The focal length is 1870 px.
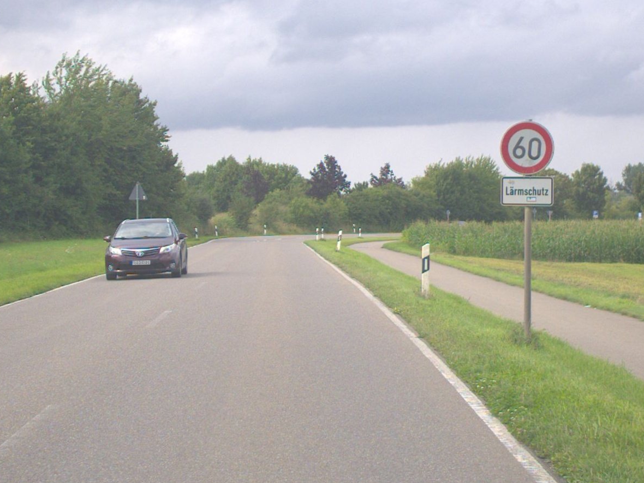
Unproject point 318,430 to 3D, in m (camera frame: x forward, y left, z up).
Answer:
(12.64, 0.02, -1.27)

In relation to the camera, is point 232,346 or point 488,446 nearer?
point 488,446

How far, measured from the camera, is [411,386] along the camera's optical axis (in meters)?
15.8

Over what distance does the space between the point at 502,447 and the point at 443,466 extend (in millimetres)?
873

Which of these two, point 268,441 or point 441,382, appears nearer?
point 268,441

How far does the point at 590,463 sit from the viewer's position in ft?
35.2

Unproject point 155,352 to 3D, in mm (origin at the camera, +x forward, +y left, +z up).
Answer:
(19388, 1724, -1146)

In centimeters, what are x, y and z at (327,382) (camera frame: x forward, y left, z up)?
(1611, -4, -121)

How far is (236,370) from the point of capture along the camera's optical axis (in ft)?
56.3

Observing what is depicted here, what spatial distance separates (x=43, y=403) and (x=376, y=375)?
11.6ft

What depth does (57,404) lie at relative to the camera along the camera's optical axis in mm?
14274

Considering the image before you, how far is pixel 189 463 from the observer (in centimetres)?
1106

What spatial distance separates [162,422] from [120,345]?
7486mm

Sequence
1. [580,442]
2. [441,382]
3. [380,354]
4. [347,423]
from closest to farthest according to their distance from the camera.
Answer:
[580,442]
[347,423]
[441,382]
[380,354]

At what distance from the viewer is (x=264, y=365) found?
17606 mm

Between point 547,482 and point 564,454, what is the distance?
2.79 feet

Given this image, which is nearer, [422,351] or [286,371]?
[286,371]

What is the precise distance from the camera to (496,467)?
10.9 metres

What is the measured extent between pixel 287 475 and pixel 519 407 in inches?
136

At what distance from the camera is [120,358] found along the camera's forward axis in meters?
18.6

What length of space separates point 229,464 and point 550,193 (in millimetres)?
10505

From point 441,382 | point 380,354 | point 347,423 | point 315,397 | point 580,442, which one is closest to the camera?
point 580,442

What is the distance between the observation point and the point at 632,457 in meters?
11.0
